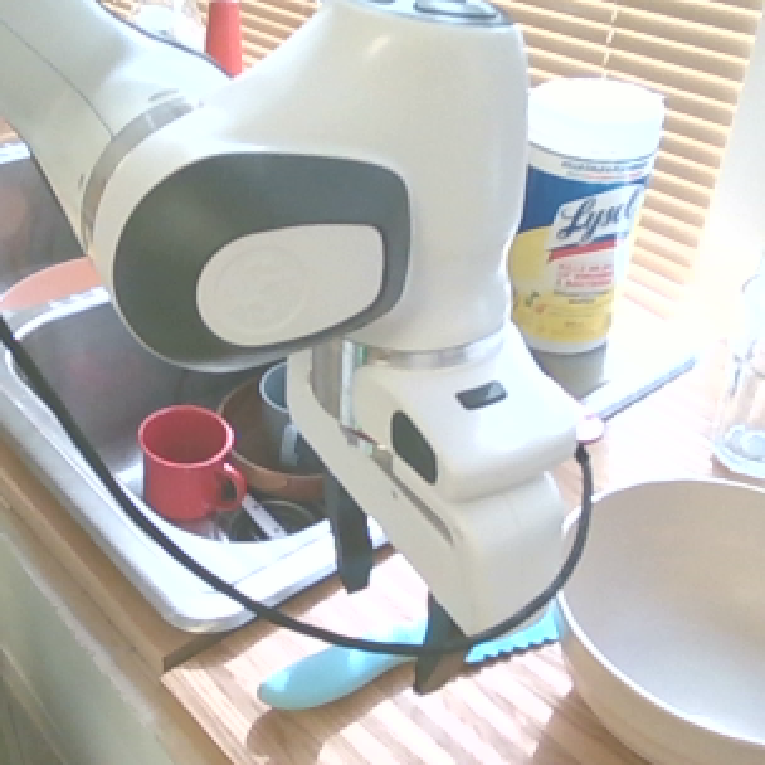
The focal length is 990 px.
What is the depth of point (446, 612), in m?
0.466
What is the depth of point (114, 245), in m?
0.345
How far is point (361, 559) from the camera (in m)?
0.581
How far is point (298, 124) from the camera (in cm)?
33.6
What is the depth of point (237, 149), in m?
0.328
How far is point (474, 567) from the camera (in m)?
0.402
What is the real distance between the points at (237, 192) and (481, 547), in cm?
17.5
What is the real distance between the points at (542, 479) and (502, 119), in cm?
14.6
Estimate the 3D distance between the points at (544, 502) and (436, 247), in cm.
11.5
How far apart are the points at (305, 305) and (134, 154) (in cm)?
8.0
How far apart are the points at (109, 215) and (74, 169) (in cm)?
5.2
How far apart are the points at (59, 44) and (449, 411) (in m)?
0.214
